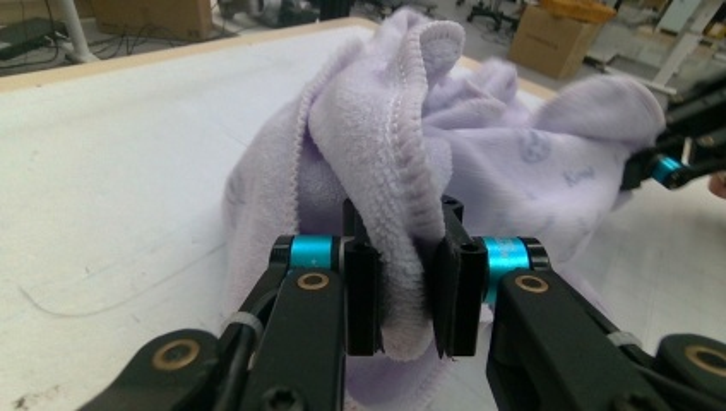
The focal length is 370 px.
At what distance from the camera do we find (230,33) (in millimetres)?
2142

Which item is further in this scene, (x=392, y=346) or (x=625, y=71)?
(x=625, y=71)

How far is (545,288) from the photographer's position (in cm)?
6.9

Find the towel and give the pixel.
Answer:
[514, 146]

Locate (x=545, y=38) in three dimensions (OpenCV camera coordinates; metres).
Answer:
(1.195, -1.096, 2.425)

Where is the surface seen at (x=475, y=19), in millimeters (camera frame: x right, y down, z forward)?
(1038, -1724, 3433)

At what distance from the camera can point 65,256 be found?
0.178 m

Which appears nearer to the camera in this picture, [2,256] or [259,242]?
[259,242]

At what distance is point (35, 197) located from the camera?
0.202m

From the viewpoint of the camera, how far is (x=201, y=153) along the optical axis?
0.256m

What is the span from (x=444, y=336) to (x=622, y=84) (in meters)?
0.178

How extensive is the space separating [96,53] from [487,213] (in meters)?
2.187

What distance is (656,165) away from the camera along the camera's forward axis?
21.6 cm

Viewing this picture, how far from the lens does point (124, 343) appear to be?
0.152 metres

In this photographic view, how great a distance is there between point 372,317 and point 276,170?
0.063 metres

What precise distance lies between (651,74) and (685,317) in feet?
11.613

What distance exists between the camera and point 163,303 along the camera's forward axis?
6.59 inches

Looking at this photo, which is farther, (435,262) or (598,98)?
(598,98)
